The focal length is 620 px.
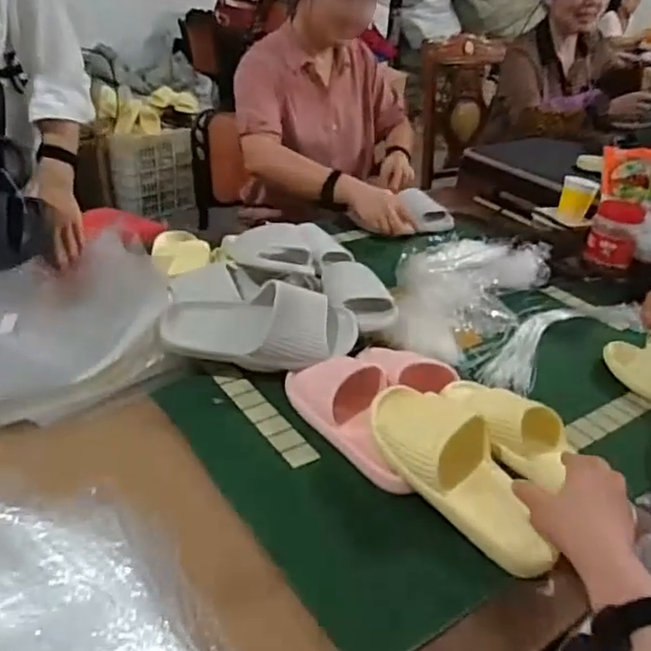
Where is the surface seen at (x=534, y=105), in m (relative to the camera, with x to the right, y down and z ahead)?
(0.692, -0.730, 2.047)

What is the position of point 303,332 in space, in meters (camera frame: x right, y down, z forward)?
(-0.030, 0.009, 0.830)

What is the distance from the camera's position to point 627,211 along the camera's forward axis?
1.34 m

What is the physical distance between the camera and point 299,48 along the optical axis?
155.1 cm

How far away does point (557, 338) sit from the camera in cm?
105.2

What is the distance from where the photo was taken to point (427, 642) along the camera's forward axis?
1.812 ft

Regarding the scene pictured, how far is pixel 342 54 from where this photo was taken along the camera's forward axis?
164.9cm

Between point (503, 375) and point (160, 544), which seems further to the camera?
point (503, 375)

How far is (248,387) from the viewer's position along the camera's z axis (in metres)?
0.85

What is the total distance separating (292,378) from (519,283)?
58.6 cm

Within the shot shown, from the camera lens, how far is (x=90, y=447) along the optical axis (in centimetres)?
73.5

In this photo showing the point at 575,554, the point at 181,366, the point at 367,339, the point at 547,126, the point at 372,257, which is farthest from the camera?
the point at 547,126

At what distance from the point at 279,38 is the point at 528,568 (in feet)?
4.41

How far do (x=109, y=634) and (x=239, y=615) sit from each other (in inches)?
4.48

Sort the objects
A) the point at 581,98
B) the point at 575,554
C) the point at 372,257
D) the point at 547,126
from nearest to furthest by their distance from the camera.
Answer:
the point at 575,554 → the point at 372,257 → the point at 547,126 → the point at 581,98

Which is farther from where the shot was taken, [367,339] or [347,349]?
[367,339]

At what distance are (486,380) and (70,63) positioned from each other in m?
0.90

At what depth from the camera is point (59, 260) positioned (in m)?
1.06

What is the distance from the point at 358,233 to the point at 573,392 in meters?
0.67

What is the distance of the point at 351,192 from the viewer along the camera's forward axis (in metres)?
1.34

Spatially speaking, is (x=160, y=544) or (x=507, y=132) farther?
(x=507, y=132)

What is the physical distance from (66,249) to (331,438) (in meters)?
0.61

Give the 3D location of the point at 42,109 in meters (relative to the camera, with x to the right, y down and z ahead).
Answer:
(-0.492, -0.376, 1.076)
